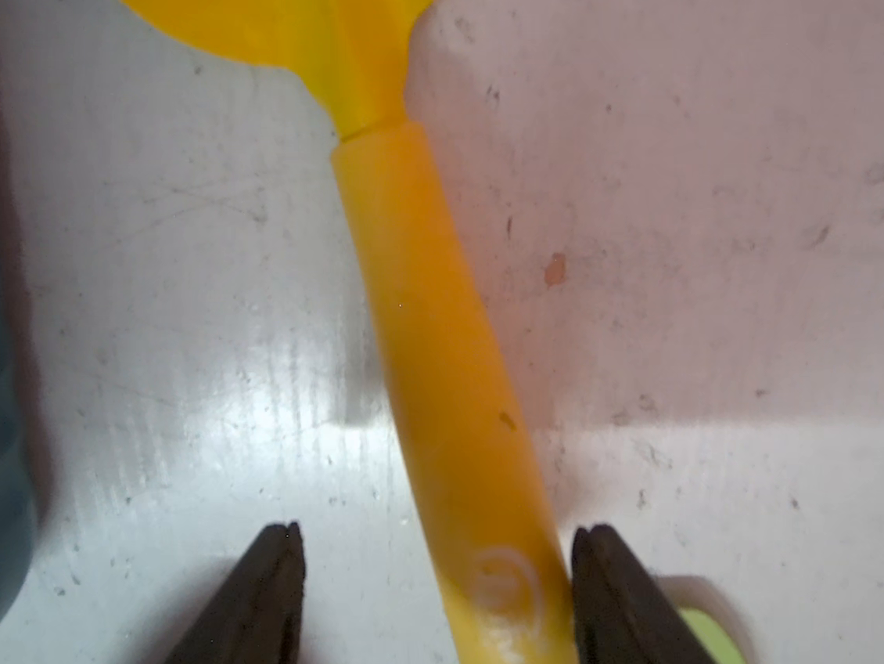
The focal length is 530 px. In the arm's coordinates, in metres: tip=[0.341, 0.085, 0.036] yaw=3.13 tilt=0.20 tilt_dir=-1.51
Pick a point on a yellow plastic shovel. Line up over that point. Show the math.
Yellow plastic shovel: pixel (421, 318)
Spot straight below the gripper: (452, 558)
Error right in the picture ≈ -0.005 m
Error up in the picture ≈ 0.042 m
Picture right, in the arm's axes = (cos(yaw), sin(yaw)) = (cos(3.13), sin(3.13)) = (-1.000, 0.012)
Picture up, in the arm's axes = (-sin(yaw), cos(yaw)) = (-0.012, -1.000)
Move = error right × picture right + error up × picture up = -0.005 × (-1.000, 0.012) + 0.042 × (-0.012, -1.000) = (0.004, -0.042) m
Target = tip + move = (0.341, 0.085) + (0.004, -0.042) = (0.345, 0.043) m
Distance to move = √(0.004² + (-0.042)²) = 0.042 m
Lined up before the move (within 0.02 m)? 0.042 ≥ 0.02, so no
